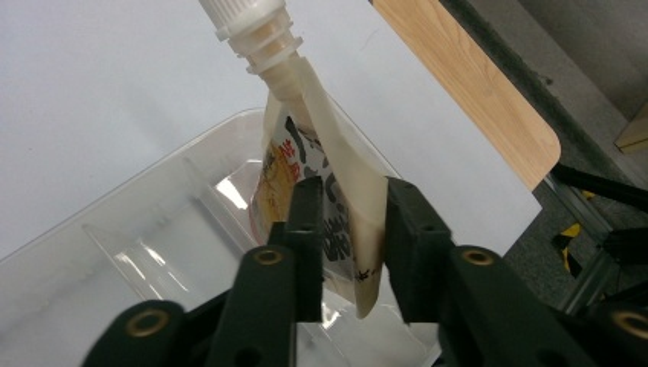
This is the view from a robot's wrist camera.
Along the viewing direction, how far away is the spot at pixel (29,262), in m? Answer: I'd say 0.153 metres.
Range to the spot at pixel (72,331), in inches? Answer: The depth is 7.1 inches.
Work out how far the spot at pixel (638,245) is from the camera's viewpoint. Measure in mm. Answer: About 985 millimetres.
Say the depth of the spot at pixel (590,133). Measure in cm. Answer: That's 116.2 centimetres.
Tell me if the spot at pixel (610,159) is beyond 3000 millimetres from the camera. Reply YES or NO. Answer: NO
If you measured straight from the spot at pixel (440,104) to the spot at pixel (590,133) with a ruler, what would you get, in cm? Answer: My estimate is 122.7 centimetres.
